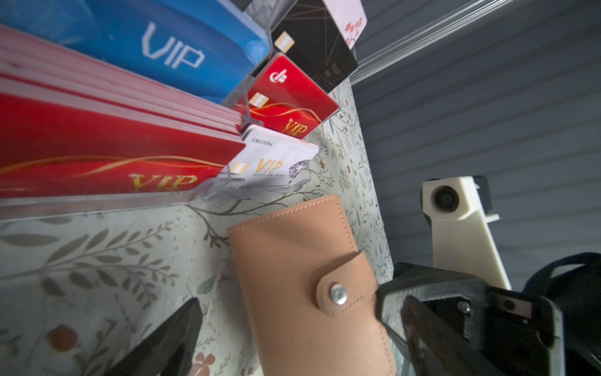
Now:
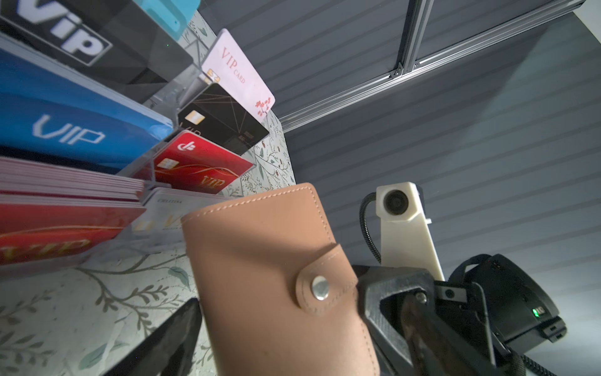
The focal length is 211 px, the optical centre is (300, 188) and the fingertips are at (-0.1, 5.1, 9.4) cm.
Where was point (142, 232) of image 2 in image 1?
[238, 175]
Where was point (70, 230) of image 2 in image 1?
[181, 163]
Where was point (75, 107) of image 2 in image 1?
[179, 11]
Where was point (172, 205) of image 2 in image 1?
[263, 147]
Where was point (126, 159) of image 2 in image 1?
[222, 93]
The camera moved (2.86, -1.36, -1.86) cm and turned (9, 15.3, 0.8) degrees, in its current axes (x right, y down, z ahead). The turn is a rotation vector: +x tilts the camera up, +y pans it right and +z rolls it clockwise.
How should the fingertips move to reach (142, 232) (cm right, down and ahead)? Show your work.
In image 1: (238, 175)
Lens distortion: small
Without the rotation = (238, 175) rotated by (-9, -15.3, -0.8) degrees = (169, 210)
Parallax in x = 169 − 142 = 27 px
Pixels from centre = 169 − 300 = -131 px
Depth = (focal length × move right − pixels from centre × move ahead) ÷ parallax = (211 × 2.86 − (-131) × (-1.86)) ÷ 27 = (603.46 − 243.66) ÷ 27 = 359.8 ÷ 27 = 13.3 cm
Right of the camera ≈ -10.0 cm
Down from the camera ≈ 2.6 cm
From the fingertips = (right, down, depth) − fingertips = (-10.0, 2.6, 13.3) − (-0.1, 5.1, 9.4) = (-9.9, -2.5, 3.9) cm
Would the fingertips close on that exact spot? no
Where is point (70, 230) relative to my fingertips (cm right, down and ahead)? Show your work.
In image 1: (181, 163)
Lens distortion: small, but non-square pixels can throw off triangulation
Estimated depth ≈ 9.3 cm
Right of the camera ≈ -10.2 cm
Down from the camera ≈ 1.7 cm
From the fingertips = (right, down, depth) − fingertips = (-10.2, 1.7, 9.3) − (-0.1, 5.1, 9.4) = (-10.1, -3.4, -0.1) cm
Would the fingertips close on that exact spot? no
